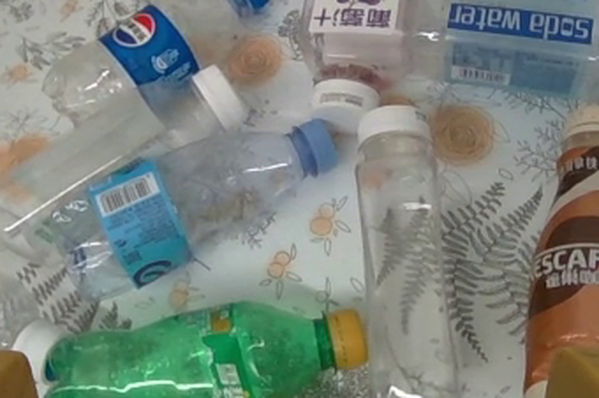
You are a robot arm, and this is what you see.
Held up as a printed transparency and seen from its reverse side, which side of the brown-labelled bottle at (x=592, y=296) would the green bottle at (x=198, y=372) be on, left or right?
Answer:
Right
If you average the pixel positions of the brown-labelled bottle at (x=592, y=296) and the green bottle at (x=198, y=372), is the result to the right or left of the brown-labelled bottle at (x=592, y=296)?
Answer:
Left
